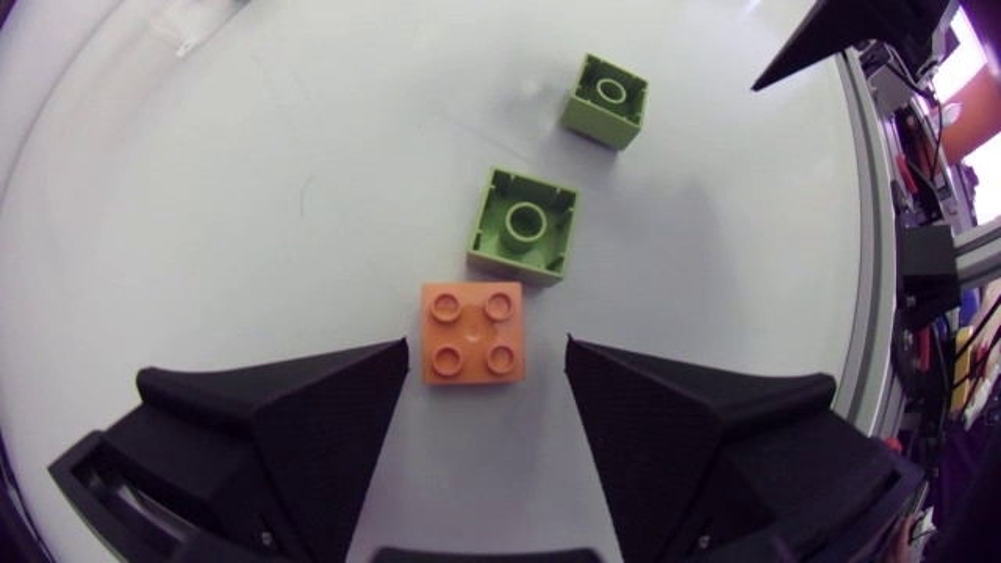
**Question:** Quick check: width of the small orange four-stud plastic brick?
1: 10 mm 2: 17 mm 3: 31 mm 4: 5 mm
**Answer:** 3

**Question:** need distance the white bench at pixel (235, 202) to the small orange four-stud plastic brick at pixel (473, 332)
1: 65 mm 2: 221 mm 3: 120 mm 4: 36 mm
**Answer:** 3

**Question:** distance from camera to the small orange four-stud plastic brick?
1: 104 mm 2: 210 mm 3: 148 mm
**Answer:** 1

